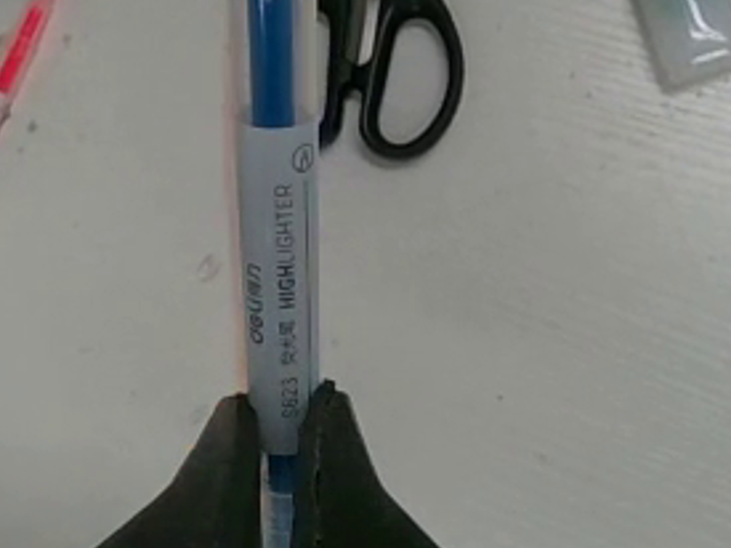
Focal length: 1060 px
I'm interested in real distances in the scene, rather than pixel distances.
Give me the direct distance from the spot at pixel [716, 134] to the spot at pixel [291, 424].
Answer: Close to 21.6 centimeters.
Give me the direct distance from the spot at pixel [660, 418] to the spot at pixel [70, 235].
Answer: Close to 19.2 centimeters.
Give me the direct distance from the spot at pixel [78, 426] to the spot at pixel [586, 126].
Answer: Close to 18.4 centimeters.
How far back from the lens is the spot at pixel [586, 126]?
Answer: I'd estimate 31.2 centimeters.
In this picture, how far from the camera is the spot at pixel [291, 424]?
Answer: The depth is 13.0 centimeters.
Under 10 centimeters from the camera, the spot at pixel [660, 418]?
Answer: no
